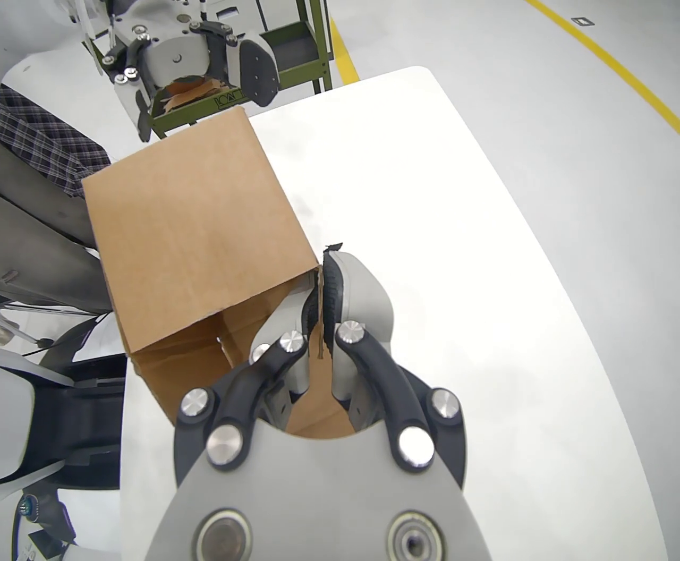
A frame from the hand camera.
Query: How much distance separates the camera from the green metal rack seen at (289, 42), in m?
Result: 0.926 m
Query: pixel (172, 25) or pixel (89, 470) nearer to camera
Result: pixel (172, 25)
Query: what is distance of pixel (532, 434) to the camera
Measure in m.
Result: 0.240 m
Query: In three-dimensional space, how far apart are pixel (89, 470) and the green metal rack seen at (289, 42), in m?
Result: 1.484 m
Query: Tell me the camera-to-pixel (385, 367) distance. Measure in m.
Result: 0.073 m
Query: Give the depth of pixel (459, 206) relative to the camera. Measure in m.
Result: 0.350 m
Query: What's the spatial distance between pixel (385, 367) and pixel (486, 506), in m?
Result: 0.294 m
